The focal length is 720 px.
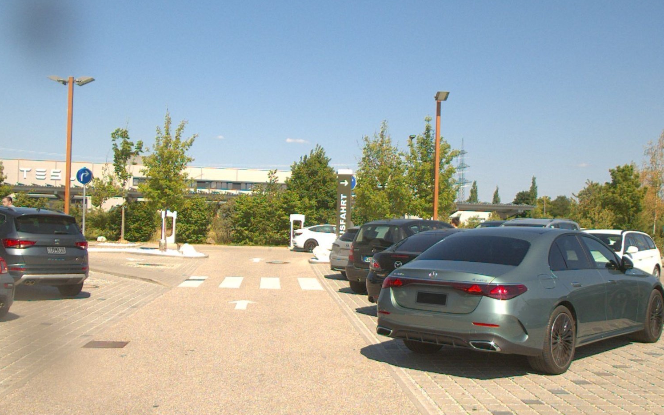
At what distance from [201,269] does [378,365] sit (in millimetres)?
14552

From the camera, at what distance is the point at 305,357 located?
26.6 ft

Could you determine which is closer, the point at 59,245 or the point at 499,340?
the point at 499,340

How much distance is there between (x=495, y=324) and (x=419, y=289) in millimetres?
858

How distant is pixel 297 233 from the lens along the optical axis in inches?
1458

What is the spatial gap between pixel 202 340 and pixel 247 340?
1.91ft

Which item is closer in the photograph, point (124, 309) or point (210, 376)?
point (210, 376)

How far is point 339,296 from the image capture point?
14944mm

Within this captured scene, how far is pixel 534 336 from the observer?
7165 mm

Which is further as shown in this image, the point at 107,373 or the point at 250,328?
the point at 250,328

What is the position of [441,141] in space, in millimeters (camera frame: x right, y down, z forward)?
(4165, -2417, 27634)

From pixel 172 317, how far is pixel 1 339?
297 cm

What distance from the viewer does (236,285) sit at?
17.0 metres

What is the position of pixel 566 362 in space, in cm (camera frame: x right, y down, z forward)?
(244, 154, 755)

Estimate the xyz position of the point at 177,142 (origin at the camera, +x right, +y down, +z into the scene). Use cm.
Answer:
(-583, -233, 2686)

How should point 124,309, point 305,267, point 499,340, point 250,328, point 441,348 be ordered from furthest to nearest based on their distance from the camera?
point 305,267 → point 124,309 → point 250,328 → point 441,348 → point 499,340

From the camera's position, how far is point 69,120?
2447 cm

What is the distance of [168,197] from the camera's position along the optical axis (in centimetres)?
2706

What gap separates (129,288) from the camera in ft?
52.6

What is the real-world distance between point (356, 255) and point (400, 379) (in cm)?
857

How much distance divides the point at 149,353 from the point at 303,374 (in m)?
2.03

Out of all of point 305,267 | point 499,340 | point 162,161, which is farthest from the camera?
point 162,161

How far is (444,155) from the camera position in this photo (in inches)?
1091
